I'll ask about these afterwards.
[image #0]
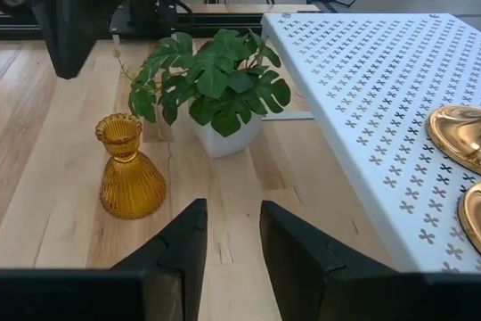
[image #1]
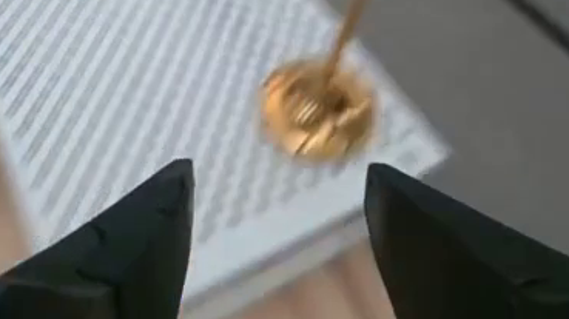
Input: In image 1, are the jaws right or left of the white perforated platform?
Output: right
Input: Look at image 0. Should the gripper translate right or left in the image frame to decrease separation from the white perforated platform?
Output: right
